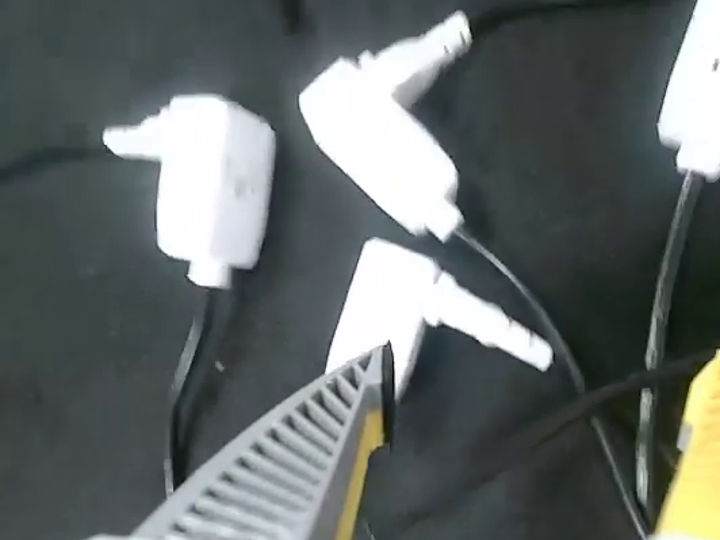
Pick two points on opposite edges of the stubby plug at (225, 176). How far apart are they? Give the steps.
Actual size ≈ 4.2 cm
Edges: (156, 214), (274, 151)
Size in pixels = √((274 − 156)² + (214 − 151)²) = 134 px
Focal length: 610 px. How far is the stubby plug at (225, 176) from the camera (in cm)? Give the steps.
Distance from the camera = focal length × actual size ÷ size in pixels = 610 × 4.2 ÷ 134 = 19.1 cm
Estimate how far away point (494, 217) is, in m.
0.19
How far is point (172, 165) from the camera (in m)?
0.19
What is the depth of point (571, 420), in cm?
18.1
